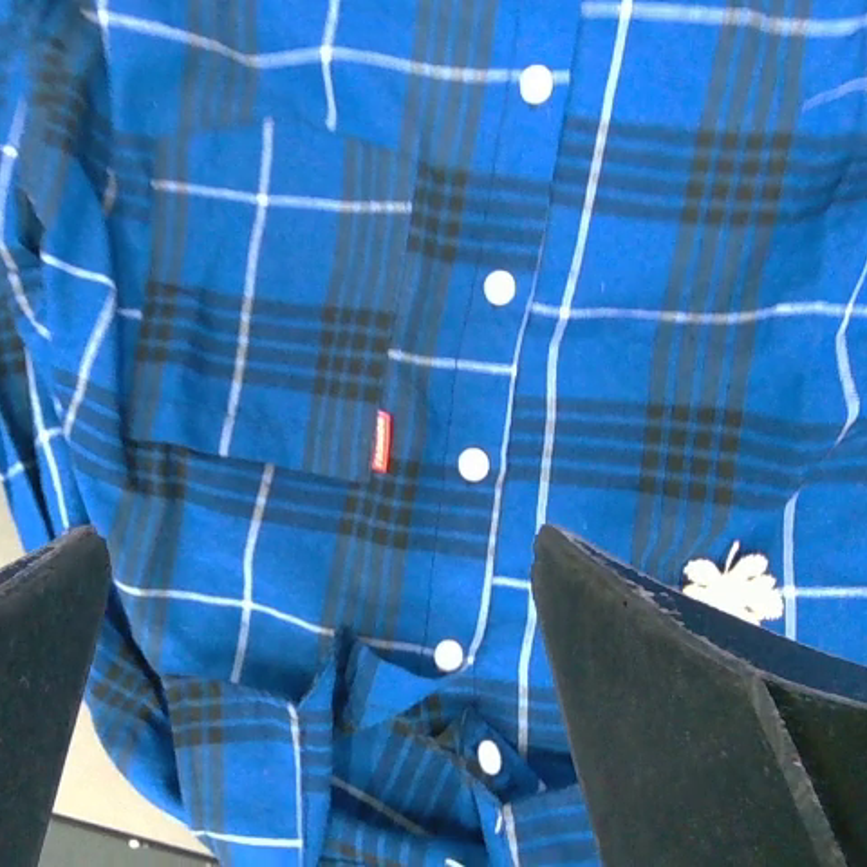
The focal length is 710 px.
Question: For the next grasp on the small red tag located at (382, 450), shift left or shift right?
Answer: Right

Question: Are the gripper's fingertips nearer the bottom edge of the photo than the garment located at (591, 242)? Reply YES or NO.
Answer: YES

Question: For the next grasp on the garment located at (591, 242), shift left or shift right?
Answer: Right

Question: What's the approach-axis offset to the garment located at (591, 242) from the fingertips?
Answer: 17.1 cm

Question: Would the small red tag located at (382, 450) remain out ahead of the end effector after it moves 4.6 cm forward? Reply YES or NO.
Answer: YES

